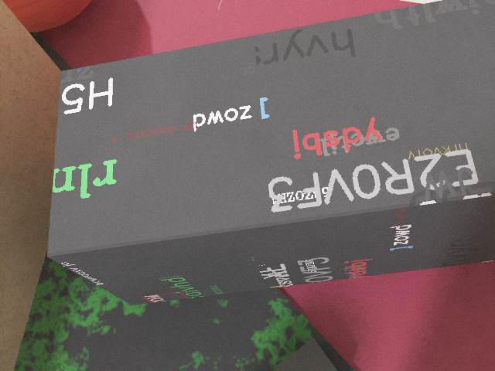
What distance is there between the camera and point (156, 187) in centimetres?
18.2

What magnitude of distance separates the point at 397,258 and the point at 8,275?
0.512ft

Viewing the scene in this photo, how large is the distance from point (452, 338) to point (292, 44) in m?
0.125

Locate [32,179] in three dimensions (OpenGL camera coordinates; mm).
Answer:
(-94, 3, -250)

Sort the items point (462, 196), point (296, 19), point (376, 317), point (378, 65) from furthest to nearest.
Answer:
point (296, 19), point (376, 317), point (378, 65), point (462, 196)

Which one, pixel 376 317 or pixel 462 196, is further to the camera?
pixel 376 317

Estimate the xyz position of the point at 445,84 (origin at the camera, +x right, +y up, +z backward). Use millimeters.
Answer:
(61, 31, -177)

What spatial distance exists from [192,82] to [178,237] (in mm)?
55

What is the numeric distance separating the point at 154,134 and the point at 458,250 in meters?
0.115

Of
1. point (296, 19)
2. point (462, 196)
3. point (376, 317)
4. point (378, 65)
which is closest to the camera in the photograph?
point (462, 196)

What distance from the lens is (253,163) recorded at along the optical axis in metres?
0.179

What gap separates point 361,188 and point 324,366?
7.3 cm

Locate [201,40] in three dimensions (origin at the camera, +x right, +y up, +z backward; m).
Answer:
(-0.024, 0.075, -0.299)

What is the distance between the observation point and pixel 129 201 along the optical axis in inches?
7.15

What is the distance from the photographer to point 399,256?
0.209 meters

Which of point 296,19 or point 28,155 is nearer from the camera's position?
point 28,155

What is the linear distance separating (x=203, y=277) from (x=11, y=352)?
9.5cm

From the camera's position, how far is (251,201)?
174 mm

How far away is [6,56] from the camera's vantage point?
229 millimetres

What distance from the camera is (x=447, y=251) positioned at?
0.681 feet

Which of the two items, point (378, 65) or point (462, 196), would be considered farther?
point (378, 65)

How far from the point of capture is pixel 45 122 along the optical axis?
25.8 cm

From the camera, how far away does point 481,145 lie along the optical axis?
0.167 m
